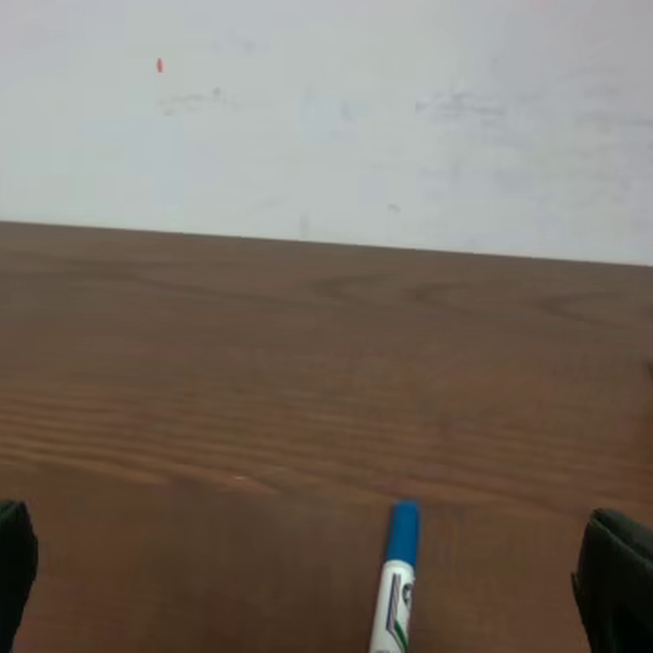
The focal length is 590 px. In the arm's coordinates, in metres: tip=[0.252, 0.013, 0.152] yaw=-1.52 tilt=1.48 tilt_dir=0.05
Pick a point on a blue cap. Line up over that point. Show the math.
Blue cap: at (405, 514)
Where the gripper would land: below the picture
Offset right in the picture ≈ 0.059 m
Offset up in the picture ≈ 0.148 m
Picture right, in the arm's axes = (cos(yaw), sin(yaw)) = (cos(-1.52), sin(-1.52)) = (0.051, -0.999)
Picture up, in the arm's axes = (-sin(yaw), cos(yaw)) = (0.999, 0.051)
Move = offset right · picture right + offset up · picture up = 0.059 · (0.051, -0.999) + 0.148 · (0.999, 0.051) = (0.151, -0.051) m
Target = tip + move = (0.252, 0.013) + (0.151, -0.051) = (0.403, -0.038) m
Length of the move = √(0.151² + (-0.051)²) = 0.159 m
Already lined up (within 0.02 m)? 0.159 ≥ 0.02, so no
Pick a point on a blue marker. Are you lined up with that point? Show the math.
Blue marker: at (398, 572)
Where the gripper would land: below the picture
Offset right in the picture ≈ 0.049 m
Offset up in the picture ≈ 0.109 m
Picture right, in the arm's axes = (cos(yaw), sin(yaw)) = (cos(-1.52), sin(-1.52)) = (0.051, -0.999)
Picture up, in the arm's axes = (-sin(yaw), cos(yaw)) = (0.999, 0.051)
Move = offset right · picture right + offset up · picture up = 0.049 · (0.051, -0.999) + 0.109 · (0.999, 0.051) = (0.111, -0.043) m
Target = tip + move = (0.252, 0.013) + (0.111, -0.043) = (0.363, -0.030) m
Length of the move = √(0.111² + (-0.043)²) = 0.119 m
Lined up (within 0.02 m)? 0.119 ≥ 0.02, so no
